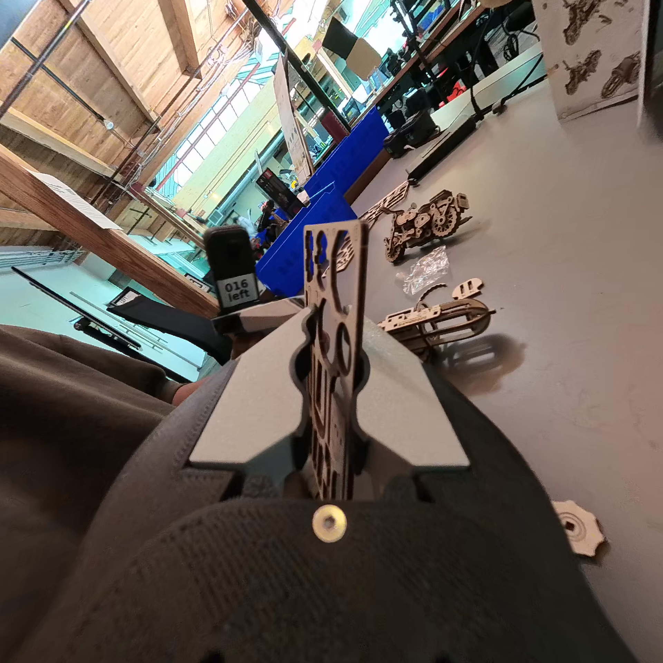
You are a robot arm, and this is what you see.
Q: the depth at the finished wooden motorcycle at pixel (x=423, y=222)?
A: 13 inches.
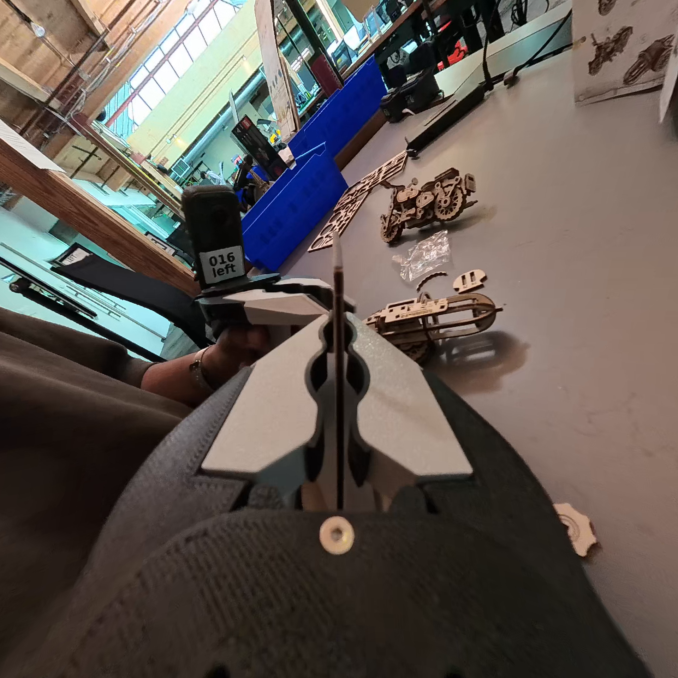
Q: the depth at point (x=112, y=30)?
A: 159 inches.
